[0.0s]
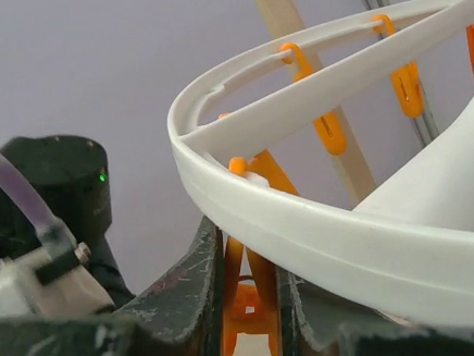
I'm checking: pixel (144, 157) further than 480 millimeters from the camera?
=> yes
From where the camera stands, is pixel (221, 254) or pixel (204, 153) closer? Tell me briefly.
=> Closer: pixel (221, 254)
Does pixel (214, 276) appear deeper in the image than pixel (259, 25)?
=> no
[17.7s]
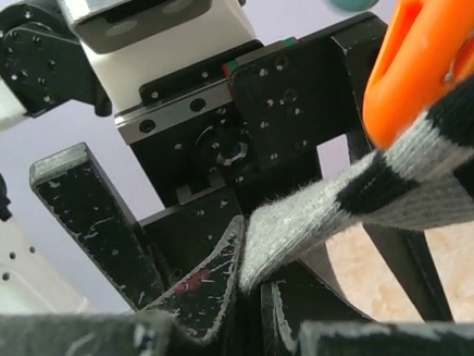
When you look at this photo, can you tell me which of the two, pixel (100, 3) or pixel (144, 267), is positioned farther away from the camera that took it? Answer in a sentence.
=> Pixel (144, 267) lies farther out.
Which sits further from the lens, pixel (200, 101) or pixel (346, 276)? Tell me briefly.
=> Probably pixel (346, 276).
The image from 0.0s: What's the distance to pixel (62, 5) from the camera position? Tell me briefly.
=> Estimated at 672 millimeters.
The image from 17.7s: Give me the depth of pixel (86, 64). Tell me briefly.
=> Somewhere near 251 millimeters.
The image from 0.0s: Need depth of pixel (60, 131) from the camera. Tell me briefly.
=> About 721 millimeters from the camera.
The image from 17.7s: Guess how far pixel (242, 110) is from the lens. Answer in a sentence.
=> I'd say 175 millimeters.
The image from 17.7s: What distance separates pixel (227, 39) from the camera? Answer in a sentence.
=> I'd say 172 millimeters.
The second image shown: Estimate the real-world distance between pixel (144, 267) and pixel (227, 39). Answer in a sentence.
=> They're about 88 millimeters apart.
